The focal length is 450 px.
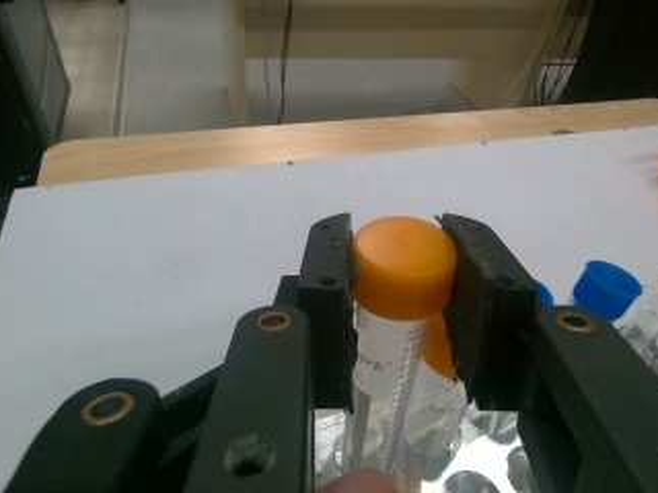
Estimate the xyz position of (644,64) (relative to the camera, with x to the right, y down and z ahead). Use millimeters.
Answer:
(894, -516, 1210)

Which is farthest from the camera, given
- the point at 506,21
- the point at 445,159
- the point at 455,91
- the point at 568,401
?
the point at 455,91

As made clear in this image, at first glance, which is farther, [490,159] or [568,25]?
[568,25]

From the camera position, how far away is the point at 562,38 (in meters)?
1.63

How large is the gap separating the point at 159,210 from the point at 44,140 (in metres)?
1.22

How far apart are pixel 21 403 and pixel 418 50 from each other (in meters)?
1.65

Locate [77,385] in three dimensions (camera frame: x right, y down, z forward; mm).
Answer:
(-121, 67, 220)

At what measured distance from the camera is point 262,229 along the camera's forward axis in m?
0.32

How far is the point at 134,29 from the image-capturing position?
2.55 meters

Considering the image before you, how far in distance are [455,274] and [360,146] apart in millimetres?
369

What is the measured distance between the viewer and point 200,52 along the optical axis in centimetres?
236.4

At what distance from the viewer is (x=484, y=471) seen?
0.13 metres

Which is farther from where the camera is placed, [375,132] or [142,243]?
[375,132]

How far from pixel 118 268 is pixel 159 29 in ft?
9.02

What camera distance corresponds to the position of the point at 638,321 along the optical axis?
0.459 ft

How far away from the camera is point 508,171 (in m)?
0.41

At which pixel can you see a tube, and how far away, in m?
(404, 270), 0.095 m

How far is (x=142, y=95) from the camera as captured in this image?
1.95 metres
